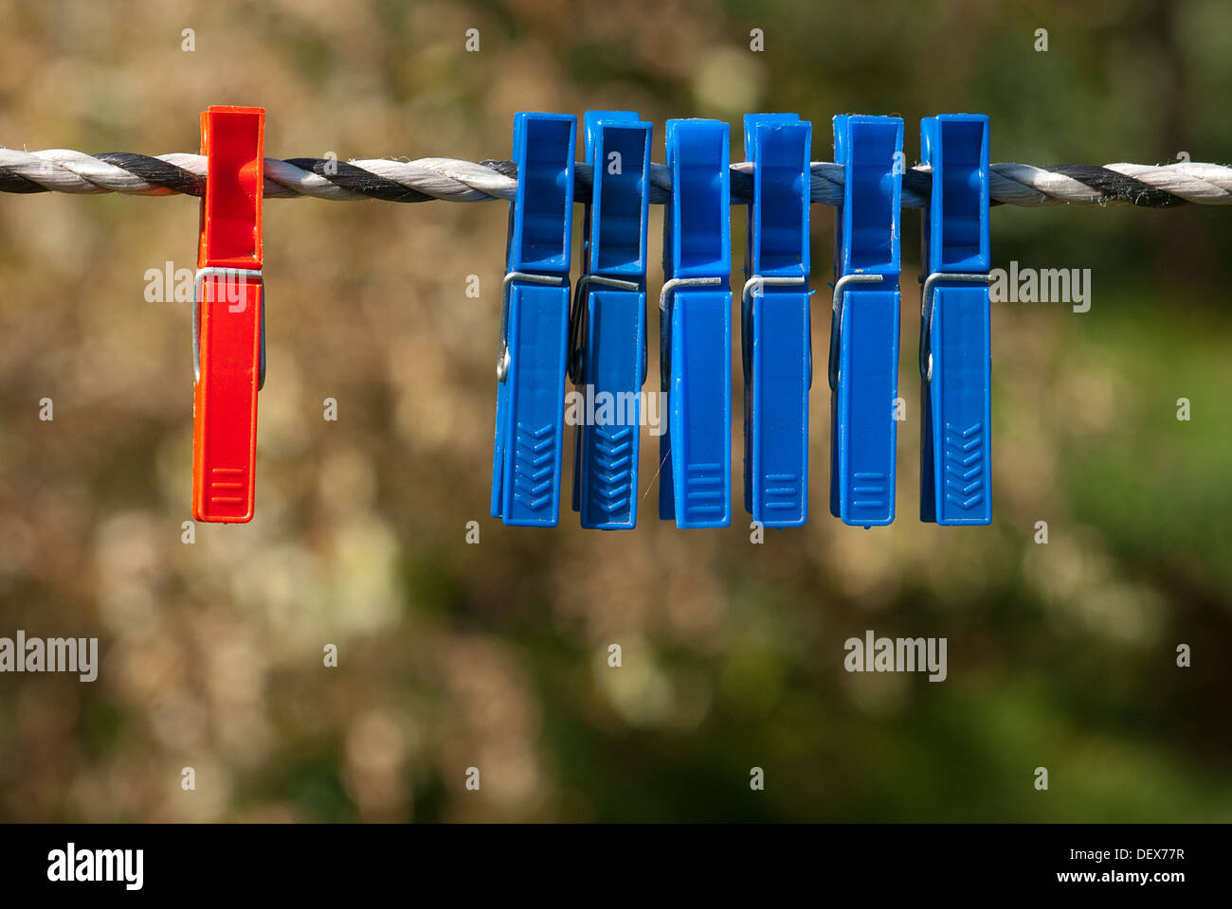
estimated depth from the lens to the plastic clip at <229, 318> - 28.9 centimeters.
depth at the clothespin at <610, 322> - 29.2 centimeters.
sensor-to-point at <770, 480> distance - 29.4 centimeters.
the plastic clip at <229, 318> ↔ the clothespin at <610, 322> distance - 6.7 centimeters.
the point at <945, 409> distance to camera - 29.8 centimeters.
